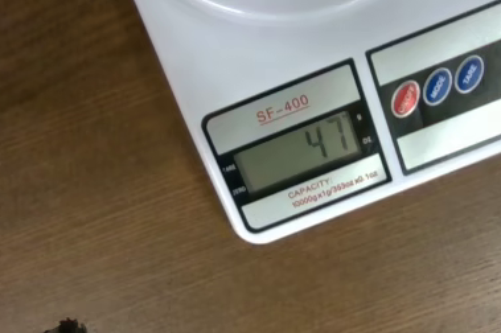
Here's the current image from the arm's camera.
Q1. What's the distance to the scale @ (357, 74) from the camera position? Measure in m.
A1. about 0.178m

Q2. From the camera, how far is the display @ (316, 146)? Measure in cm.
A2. about 18.5cm

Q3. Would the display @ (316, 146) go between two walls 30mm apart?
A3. yes

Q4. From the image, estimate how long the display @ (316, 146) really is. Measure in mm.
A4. about 52mm

